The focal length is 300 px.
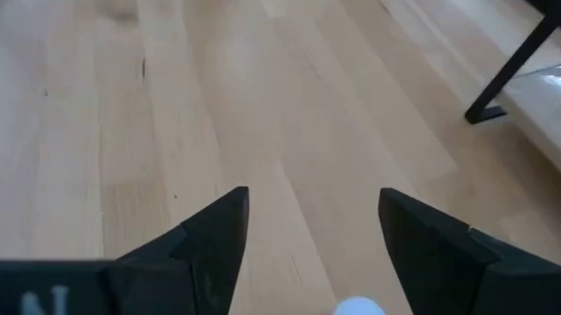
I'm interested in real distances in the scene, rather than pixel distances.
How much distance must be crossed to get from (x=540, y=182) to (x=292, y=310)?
0.234 m

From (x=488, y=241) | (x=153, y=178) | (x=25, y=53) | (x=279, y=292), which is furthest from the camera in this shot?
(x=25, y=53)

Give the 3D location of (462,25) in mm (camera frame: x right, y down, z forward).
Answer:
(228, -165, 369)

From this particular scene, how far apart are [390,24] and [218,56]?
21.3cm

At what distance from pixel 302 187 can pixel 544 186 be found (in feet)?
0.676

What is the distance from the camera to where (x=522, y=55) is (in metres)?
0.215

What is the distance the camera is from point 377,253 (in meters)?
0.218

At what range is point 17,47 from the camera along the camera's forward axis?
0.323 meters

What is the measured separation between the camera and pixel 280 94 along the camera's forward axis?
29.8 centimetres

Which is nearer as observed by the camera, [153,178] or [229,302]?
[229,302]

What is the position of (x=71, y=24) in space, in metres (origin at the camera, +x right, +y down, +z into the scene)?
(-0.240, -0.153, 0.346)

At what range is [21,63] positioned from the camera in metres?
0.310

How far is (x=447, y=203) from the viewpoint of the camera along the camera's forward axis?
0.786 ft

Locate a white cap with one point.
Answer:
[362, 311]

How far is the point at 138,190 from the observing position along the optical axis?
0.239 meters

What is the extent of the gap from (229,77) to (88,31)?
0.586 ft

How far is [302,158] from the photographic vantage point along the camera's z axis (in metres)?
0.258

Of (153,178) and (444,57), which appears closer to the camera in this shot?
(153,178)
